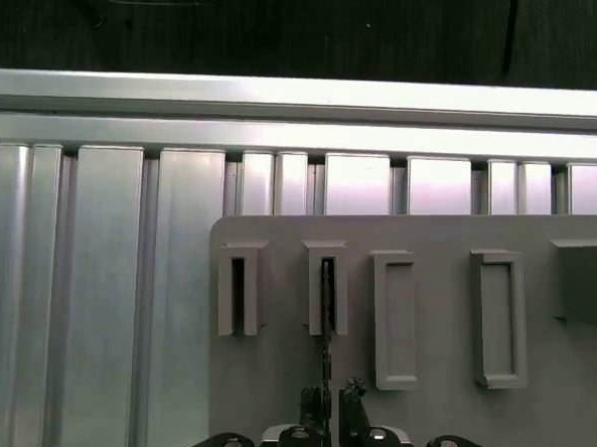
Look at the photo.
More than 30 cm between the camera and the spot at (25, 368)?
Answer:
No.
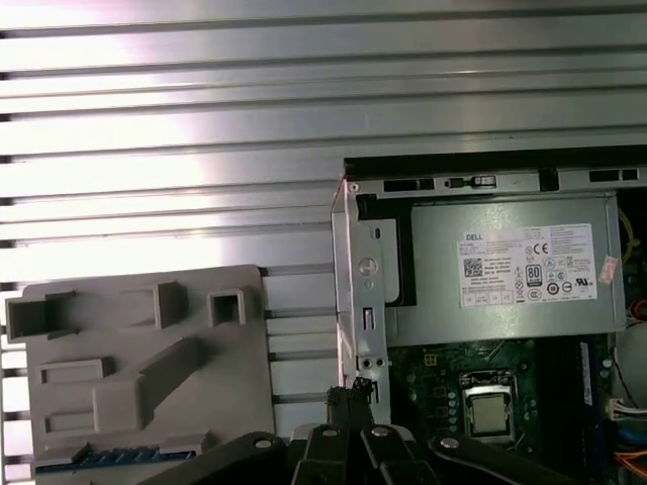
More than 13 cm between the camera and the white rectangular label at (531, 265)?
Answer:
Yes.
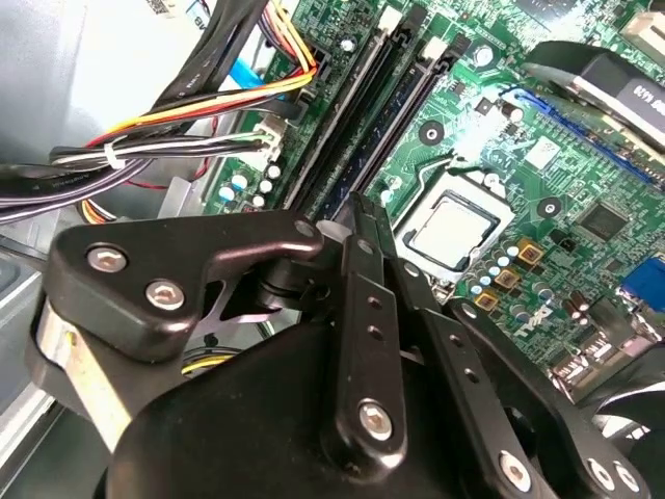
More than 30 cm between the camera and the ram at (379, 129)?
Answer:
No.
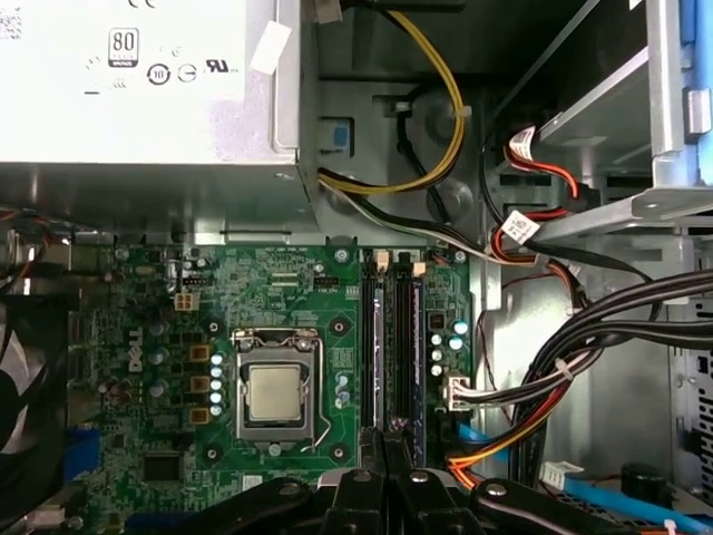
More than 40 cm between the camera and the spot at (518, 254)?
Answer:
No.
